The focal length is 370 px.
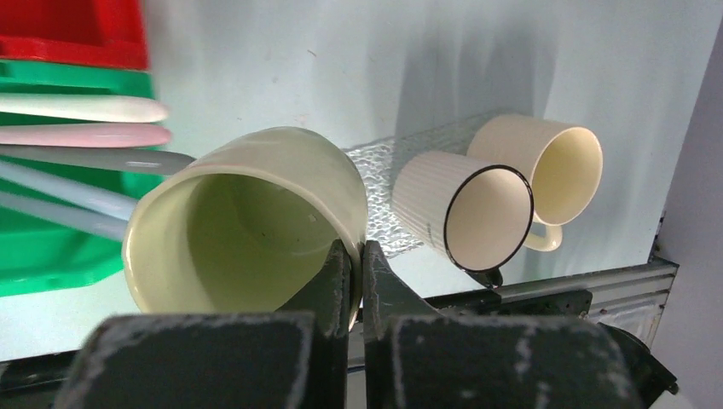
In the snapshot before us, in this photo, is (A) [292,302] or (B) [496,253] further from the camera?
(B) [496,253]

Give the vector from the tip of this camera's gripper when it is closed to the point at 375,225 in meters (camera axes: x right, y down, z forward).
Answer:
(0.013, 0.001, 0.213)

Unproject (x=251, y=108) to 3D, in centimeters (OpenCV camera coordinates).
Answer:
(-9.0, -7.6, 29.1)

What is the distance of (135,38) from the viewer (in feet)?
0.726

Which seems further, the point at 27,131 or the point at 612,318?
the point at 612,318

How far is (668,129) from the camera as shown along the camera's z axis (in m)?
0.498

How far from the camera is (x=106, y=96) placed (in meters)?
0.212

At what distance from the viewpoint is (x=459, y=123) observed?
36.8 cm

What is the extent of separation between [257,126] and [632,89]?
17.78 inches

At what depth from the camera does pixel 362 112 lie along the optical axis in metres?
0.326

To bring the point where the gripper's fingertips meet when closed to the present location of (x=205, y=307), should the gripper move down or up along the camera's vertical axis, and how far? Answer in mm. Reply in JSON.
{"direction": "down", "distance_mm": 23}

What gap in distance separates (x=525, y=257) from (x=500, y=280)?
160mm

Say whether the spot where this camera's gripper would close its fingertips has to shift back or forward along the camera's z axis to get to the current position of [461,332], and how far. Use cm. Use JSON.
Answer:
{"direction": "back", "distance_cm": 11.6}

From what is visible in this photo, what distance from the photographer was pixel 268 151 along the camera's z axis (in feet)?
0.425

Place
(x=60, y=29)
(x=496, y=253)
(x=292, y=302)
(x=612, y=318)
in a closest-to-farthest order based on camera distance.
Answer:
1. (x=292, y=302)
2. (x=60, y=29)
3. (x=496, y=253)
4. (x=612, y=318)

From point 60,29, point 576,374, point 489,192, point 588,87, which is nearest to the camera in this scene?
point 576,374

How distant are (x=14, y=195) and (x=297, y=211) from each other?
187mm

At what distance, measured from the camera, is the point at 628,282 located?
1.843ft

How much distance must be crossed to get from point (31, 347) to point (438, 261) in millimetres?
362

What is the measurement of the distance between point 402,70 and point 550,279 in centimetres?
34.7

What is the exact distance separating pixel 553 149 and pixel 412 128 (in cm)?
15.1

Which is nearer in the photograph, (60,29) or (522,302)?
(60,29)

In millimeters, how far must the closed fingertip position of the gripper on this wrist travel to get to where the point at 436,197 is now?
148

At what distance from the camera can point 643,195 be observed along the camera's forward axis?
1.700 feet

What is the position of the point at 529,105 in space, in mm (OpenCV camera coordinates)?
(178, -108, 395)

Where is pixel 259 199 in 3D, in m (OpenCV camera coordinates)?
(-0.051, -0.002, 0.178)

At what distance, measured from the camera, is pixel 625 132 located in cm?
46.7
